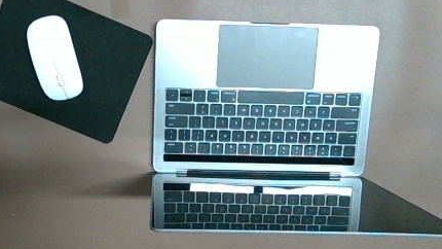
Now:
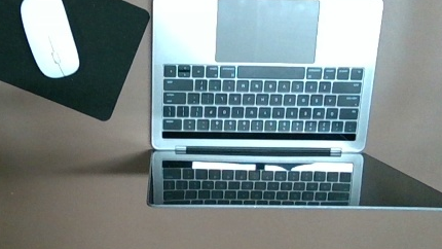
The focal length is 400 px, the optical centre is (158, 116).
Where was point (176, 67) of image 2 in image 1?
[178, 91]
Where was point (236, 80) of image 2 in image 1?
[237, 105]
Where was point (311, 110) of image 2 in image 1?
[311, 135]
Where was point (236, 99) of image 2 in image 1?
[237, 123]
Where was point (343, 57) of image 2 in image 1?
[341, 82]
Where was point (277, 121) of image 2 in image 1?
[276, 145]
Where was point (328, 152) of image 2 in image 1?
[327, 176]
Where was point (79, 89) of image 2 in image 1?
[82, 111]
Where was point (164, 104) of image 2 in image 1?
[166, 127]
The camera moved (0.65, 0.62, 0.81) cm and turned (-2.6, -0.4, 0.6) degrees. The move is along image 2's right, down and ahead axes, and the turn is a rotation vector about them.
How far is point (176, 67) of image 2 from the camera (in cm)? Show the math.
In image 1: (178, 91)
Lens distortion: small
Corrected for the turn = (178, 91) rotated by (2.6, 0.4, -0.6) degrees = (181, 72)
Parallax in x = 181 - 176 = 5 px, too small to triangulate
Depth by eye ≈ 53.6 cm
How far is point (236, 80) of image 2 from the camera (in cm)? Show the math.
In image 1: (237, 105)
Lens distortion: small
Corrected for the turn = (237, 105) rotated by (2.6, 0.4, -0.6) degrees = (240, 86)
Parallax in y = 86 - 80 = 6 px, too small to triangulate
Depth by eye ≈ 54.0 cm
